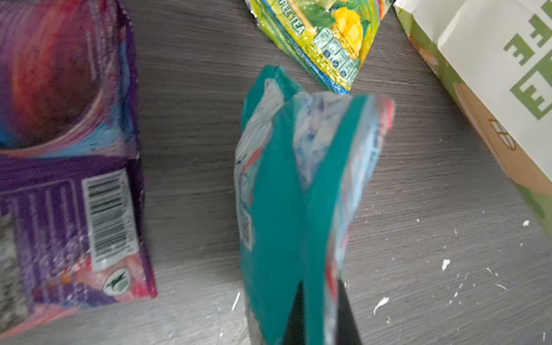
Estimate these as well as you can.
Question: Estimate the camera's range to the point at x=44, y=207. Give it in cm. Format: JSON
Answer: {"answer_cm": 14.0}

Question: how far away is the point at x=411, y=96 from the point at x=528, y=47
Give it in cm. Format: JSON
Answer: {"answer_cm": 10.1}

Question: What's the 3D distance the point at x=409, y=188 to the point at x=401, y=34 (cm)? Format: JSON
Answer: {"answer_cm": 11.7}

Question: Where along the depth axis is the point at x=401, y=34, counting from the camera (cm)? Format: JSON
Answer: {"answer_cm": 25.8}

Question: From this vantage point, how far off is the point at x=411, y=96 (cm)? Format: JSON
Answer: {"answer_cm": 26.7}

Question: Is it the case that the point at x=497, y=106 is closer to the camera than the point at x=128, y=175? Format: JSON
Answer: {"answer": false}

